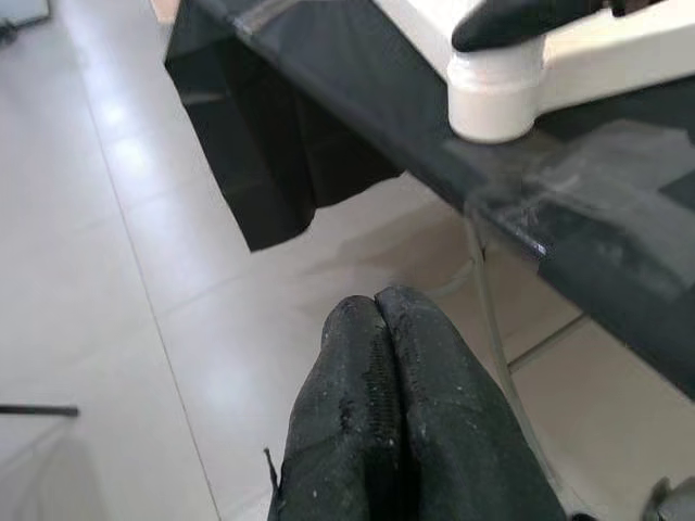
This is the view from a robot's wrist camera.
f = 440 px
Question: What's the distance to the spot at pixel [180, 54] from the camera position in millimetres? No need to be exact.
Answer: 578 millimetres

Question: I'd like to know how much farther the spot at pixel [50, 377] is than the spot at pixel [194, 481] from where the camera is. (in millimetres) No need to be exact.
Answer: 156 millimetres

Question: what depth is the spot at pixel [430, 72] at
(in millimetres) No need to be exact.
Answer: 301 millimetres

Question: Can you tell how far the spot at pixel [341, 114] is from the camera in millimetres? No need to be exact.
Answer: 315 millimetres

Question: Please report the distance between the lens and the spot at pixel [570, 67]. (in millimetres) No need to be exact.
Answer: 235 millimetres

